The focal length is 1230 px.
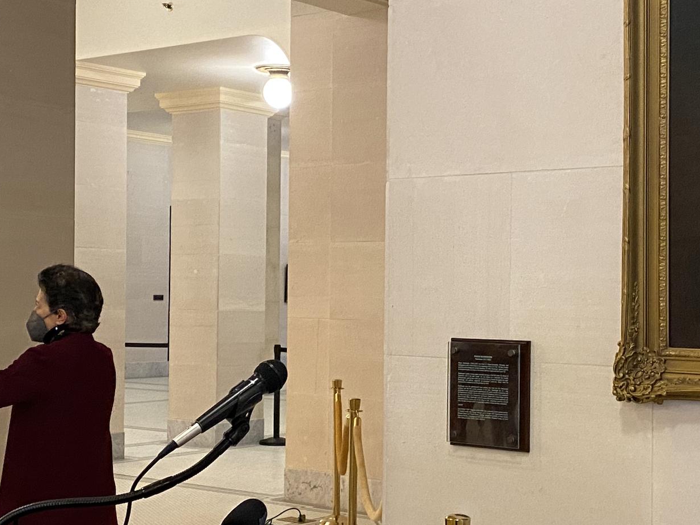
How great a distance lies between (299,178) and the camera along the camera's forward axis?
10886 millimetres

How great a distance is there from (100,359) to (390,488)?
1238 millimetres

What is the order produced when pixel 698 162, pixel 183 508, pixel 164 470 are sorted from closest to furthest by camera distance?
pixel 698 162, pixel 183 508, pixel 164 470

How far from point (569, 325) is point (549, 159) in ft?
1.93

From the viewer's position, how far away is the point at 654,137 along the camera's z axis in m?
4.10

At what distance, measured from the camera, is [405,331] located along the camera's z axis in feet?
15.5

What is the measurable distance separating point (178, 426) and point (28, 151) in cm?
689

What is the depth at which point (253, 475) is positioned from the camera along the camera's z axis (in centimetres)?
1201

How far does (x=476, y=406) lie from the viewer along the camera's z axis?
4.49 meters

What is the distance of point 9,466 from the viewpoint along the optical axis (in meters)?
4.72

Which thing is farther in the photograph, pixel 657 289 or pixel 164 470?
pixel 164 470

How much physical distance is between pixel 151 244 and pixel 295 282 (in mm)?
14225

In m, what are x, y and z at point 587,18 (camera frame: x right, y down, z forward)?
(0.82, -0.84, 4.29)

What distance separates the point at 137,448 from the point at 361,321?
4.50 metres

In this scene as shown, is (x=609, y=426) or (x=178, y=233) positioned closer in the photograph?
(x=609, y=426)

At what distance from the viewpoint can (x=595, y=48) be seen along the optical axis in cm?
426

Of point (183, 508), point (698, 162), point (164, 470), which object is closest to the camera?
point (698, 162)

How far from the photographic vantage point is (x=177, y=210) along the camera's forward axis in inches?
553

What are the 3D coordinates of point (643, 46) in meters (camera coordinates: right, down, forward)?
(0.97, -0.72, 4.12)

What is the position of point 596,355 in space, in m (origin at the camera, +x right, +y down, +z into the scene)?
(0.85, 0.32, 4.25)

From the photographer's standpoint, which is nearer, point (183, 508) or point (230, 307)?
point (183, 508)

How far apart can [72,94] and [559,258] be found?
13.5 ft

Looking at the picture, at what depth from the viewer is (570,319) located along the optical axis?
14.1 feet
